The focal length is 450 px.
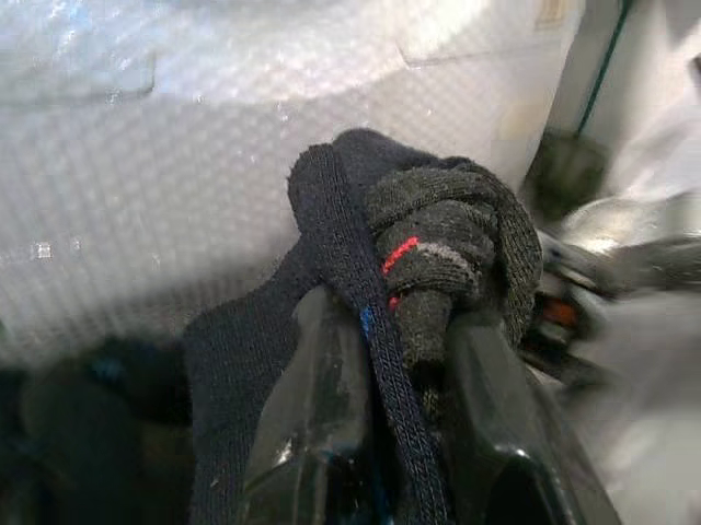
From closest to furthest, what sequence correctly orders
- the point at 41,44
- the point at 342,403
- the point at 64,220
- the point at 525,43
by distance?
the point at 342,403 < the point at 41,44 < the point at 64,220 < the point at 525,43

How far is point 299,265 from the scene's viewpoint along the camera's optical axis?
0.116m

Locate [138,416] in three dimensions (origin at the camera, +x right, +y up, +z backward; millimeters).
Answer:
(-91, -65, -187)

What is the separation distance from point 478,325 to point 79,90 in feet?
0.610

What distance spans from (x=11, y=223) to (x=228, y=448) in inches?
6.19

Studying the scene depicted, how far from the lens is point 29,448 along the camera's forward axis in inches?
6.57

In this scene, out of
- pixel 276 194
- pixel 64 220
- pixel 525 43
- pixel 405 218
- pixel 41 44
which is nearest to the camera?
pixel 405 218

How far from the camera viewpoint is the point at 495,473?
0.059 metres

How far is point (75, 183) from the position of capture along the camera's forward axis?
19.5 centimetres

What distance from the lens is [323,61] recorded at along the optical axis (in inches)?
9.00

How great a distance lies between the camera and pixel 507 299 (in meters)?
0.101

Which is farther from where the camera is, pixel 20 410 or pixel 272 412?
pixel 20 410

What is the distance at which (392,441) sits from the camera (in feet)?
0.234

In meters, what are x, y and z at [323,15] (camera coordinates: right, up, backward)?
(-0.015, 0.121, -0.219)

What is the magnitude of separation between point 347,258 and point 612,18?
421mm

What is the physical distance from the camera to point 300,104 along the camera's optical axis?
9.14 inches

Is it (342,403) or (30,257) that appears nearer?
(342,403)

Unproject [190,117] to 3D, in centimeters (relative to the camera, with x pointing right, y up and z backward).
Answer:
(-7.6, 6.7, -20.6)

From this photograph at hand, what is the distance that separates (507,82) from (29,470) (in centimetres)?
35.6

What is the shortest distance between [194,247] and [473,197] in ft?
0.597

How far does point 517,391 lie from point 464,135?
0.955ft

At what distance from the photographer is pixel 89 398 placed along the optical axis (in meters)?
0.178

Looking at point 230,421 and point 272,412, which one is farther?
point 230,421
